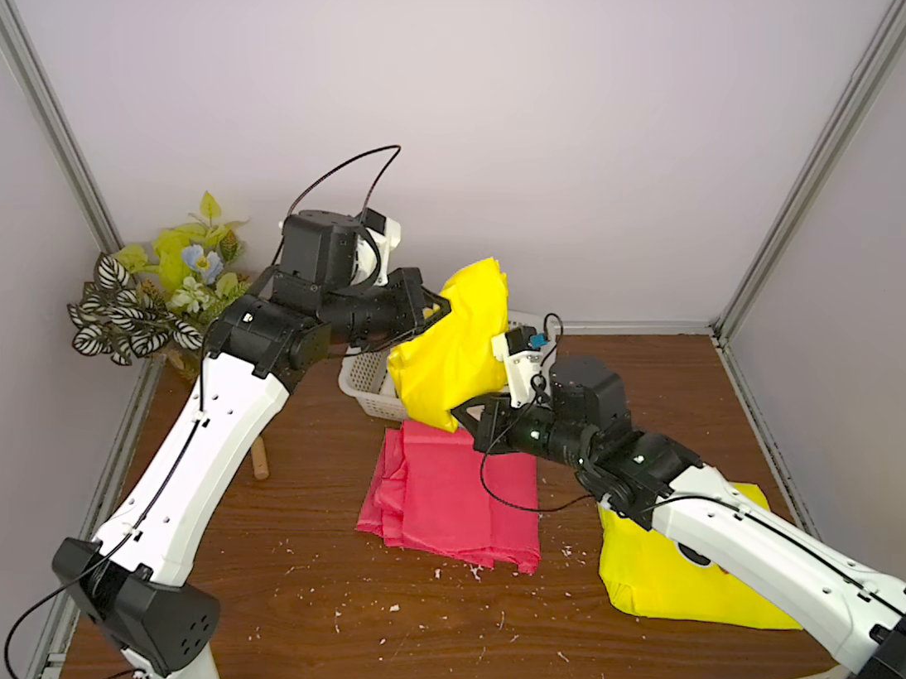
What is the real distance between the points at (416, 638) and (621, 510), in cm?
42.1
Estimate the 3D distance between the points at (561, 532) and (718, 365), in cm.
52.6
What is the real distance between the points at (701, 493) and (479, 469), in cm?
22.2
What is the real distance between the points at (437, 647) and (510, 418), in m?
0.38
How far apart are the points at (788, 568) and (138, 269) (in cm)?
95.0
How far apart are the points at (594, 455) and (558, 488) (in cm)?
43.2
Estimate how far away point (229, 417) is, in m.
0.47
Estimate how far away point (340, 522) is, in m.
0.96
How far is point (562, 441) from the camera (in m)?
0.63
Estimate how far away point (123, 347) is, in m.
0.90
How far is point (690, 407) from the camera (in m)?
1.11
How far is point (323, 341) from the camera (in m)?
0.53
